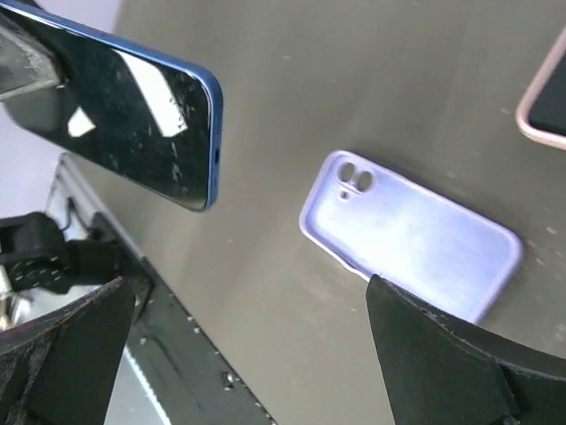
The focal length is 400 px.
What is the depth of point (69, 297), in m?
0.638
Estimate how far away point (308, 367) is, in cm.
32.9
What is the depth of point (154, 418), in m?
0.467
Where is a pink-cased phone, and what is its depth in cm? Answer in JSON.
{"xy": [560, 141], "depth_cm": 20.4}
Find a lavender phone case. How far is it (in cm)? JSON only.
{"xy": [395, 230], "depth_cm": 28.1}
